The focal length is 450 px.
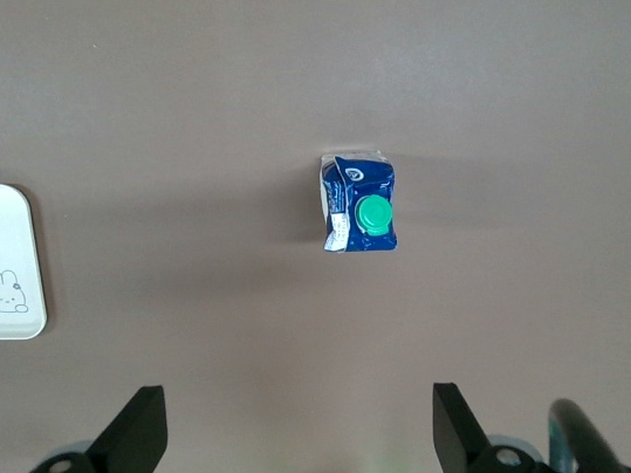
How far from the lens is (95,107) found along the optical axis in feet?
1.90

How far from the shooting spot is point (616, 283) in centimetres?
60.1

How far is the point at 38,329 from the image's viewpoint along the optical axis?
652mm

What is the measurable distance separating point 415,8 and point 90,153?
44.8 cm

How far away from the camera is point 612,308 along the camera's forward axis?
0.61m

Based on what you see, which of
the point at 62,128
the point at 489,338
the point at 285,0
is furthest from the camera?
the point at 489,338

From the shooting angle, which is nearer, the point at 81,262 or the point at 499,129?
the point at 499,129

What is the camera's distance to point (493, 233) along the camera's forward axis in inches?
23.34

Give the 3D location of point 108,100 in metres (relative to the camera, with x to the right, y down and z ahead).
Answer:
(-0.262, -0.173, 0.575)

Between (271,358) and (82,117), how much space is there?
16.09 inches

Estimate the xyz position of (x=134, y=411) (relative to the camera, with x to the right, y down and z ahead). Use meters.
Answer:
(-0.052, 0.050, 0.131)

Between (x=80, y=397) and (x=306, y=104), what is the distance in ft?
1.77

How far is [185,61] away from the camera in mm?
559

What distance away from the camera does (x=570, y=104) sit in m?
0.55

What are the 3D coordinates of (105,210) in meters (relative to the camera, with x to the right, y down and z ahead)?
(-0.280, -0.035, 0.610)

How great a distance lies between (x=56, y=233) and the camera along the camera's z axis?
0.62 metres

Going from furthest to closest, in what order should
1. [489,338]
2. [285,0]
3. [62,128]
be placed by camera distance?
[489,338] → [62,128] → [285,0]

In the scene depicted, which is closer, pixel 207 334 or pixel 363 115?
pixel 363 115

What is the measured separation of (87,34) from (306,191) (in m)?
0.33

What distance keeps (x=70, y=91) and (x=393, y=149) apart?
41.6cm

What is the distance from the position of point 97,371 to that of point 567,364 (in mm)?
677

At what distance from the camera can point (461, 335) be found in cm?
63.0

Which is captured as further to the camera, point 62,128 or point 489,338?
point 489,338
